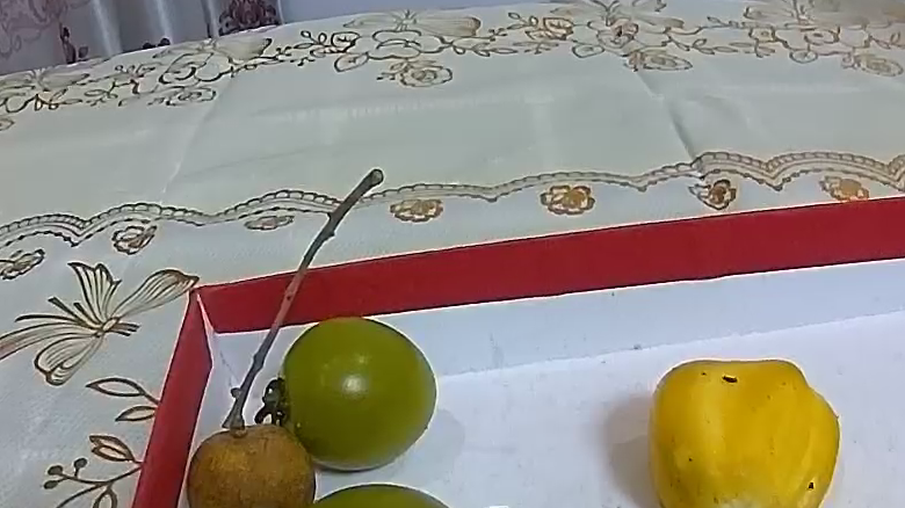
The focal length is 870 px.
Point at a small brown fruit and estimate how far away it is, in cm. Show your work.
Position in the image: (243, 471)
Endpoints: (187, 499), (309, 459)
Size in pixels = sqrt((309 - 187)**2 + (499 - 459)**2) = 128 px
Physical size ~ 2.7 cm
Distance = focal length * physical size / size in pixels = 870 * 2.7 / 128 = 18.4 cm
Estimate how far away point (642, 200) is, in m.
0.290
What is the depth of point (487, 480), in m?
0.192
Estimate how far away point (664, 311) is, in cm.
21.6
